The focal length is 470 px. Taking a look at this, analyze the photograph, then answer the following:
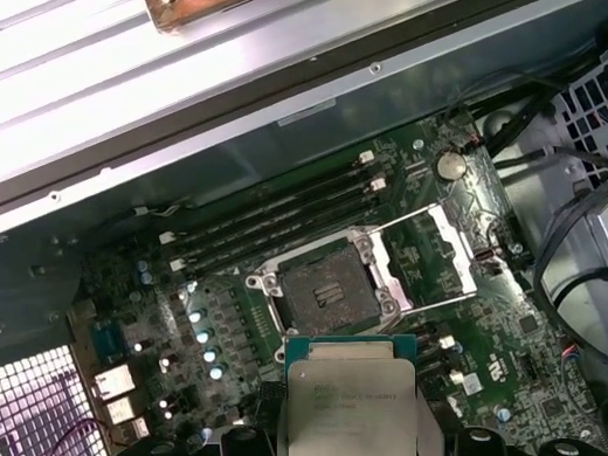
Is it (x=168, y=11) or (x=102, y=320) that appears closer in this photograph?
(x=102, y=320)

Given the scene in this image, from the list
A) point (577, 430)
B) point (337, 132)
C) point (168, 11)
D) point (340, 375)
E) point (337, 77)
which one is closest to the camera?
point (340, 375)

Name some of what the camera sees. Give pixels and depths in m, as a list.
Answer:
- cpu cover [456, 247]: 0.277 m
- green board [503, 367]: 0.317 m

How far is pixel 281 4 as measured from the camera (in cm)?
36.0

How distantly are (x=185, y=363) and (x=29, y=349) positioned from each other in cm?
10.0

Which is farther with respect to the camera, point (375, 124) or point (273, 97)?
point (375, 124)

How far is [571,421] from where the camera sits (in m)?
0.312

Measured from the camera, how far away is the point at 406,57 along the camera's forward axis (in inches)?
7.11

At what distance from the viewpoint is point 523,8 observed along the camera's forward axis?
17.8cm

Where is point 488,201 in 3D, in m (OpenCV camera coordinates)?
(0.131, -0.019, 0.323)

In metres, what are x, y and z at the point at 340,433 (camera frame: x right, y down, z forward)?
(0.012, 0.067, 0.152)

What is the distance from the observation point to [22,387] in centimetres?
25.0

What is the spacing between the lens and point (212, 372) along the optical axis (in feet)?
1.051

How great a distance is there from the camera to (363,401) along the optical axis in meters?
0.152

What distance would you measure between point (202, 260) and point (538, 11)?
0.250 metres

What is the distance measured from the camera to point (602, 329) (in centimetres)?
32.7

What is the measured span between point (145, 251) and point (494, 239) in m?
0.247

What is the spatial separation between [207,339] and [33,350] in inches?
4.05
